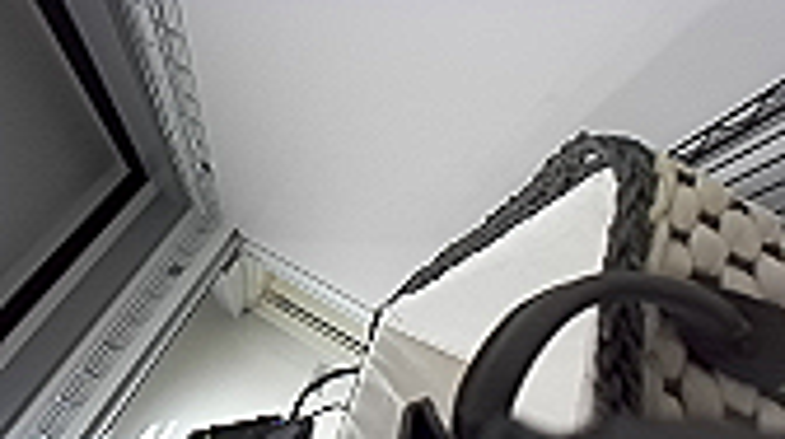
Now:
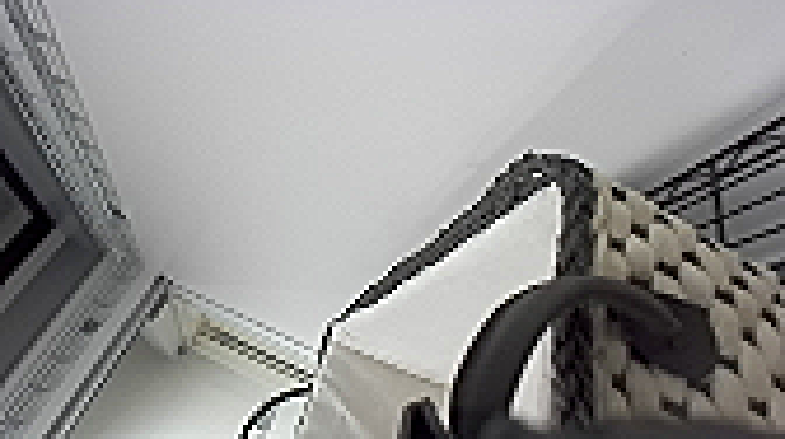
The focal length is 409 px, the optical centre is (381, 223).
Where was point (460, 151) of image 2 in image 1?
[543, 84]
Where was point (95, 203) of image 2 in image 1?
[188, 154]
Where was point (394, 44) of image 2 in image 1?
out of view
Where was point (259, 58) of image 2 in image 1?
out of view
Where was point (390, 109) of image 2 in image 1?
[479, 43]
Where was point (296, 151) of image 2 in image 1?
[382, 93]
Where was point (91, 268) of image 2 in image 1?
[177, 220]
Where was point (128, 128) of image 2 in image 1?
[229, 78]
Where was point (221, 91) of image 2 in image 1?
[321, 34]
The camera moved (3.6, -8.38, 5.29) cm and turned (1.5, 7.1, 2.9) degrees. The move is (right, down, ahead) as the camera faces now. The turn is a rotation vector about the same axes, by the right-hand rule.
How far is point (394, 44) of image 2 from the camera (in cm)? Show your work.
Match in image 1: out of view, so can't triangulate
Depth ≈ 39.9 cm
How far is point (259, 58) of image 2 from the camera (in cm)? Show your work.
Match in image 1: out of view, so can't triangulate
Depth ≈ 48.0 cm
